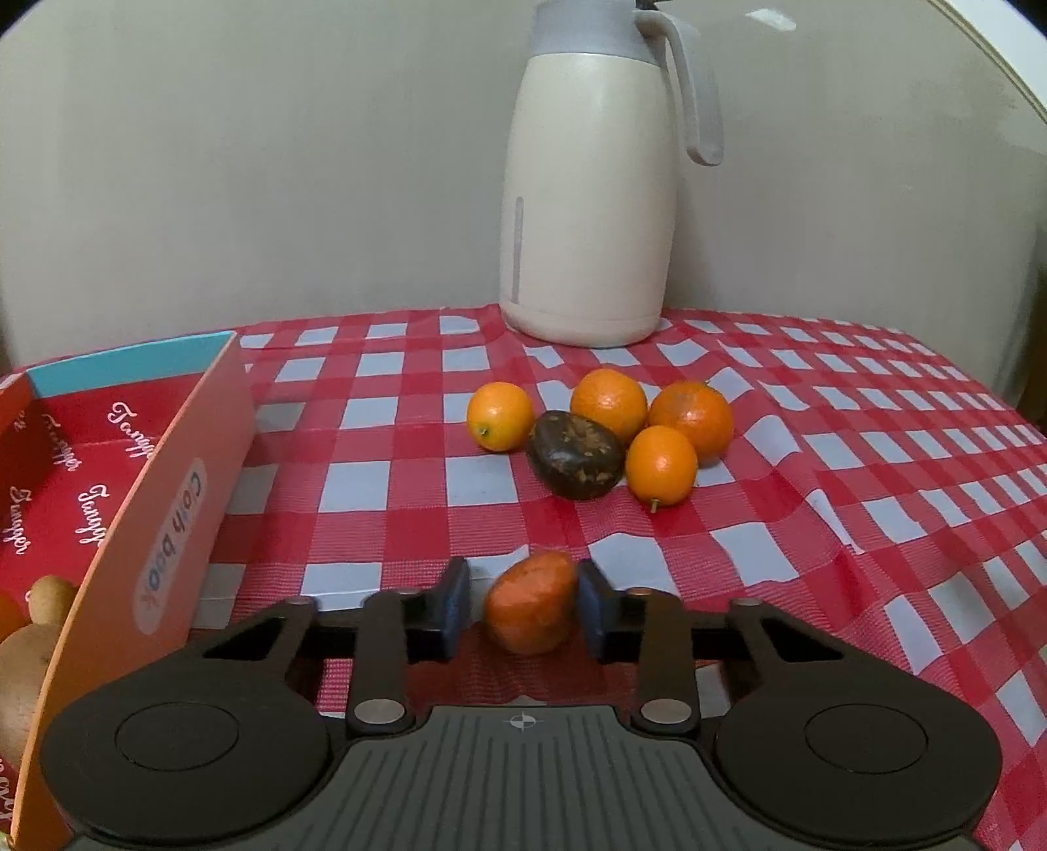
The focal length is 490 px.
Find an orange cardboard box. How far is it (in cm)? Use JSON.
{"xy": [141, 524], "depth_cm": 11.2}
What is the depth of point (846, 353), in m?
0.386
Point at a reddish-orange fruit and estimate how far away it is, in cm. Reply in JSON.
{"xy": [532, 603], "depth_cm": 13.4}
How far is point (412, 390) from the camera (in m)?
0.280
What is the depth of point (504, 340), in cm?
32.7
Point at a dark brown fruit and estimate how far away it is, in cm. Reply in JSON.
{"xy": [574, 453], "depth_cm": 19.8}
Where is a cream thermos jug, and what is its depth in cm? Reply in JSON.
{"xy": [589, 197], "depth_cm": 27.8}
